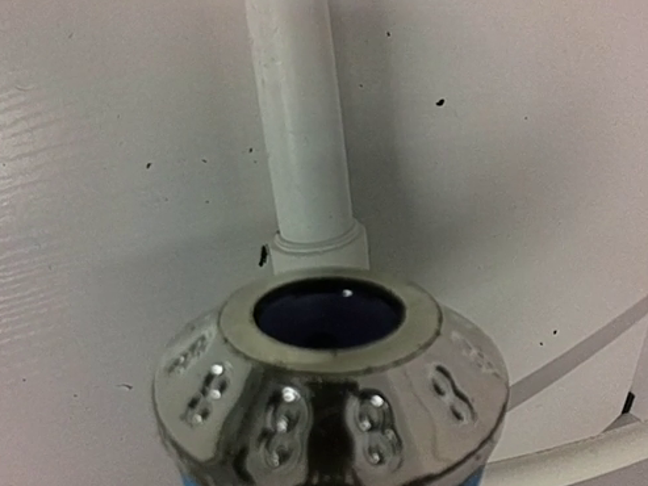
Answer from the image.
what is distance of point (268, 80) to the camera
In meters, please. 0.127 meters
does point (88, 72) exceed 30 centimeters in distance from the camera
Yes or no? no
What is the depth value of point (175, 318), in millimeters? 158 millimeters
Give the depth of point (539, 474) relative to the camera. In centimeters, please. 20.4 centimeters
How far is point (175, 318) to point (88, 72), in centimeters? 9.0 centimeters
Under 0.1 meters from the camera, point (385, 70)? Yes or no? no
